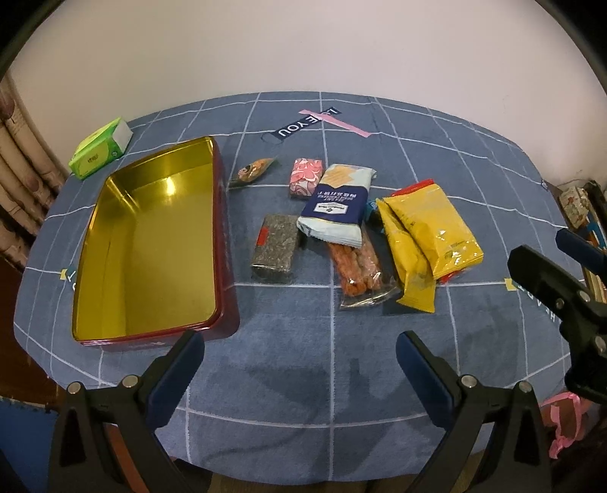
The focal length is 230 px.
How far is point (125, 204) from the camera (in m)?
0.263
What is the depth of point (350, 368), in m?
0.177
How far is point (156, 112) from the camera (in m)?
0.403
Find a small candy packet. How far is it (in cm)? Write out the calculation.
Pixel: (306, 173)
Edges: (290, 176), (319, 180)
Size in pixels = √((319 − 290)² + (180 − 176)²) = 29 px
Actual size ≈ 3.2 cm
Distance = focal length × actual size / size in pixels = 230 × 3.2 / 29 = 25.4 cm
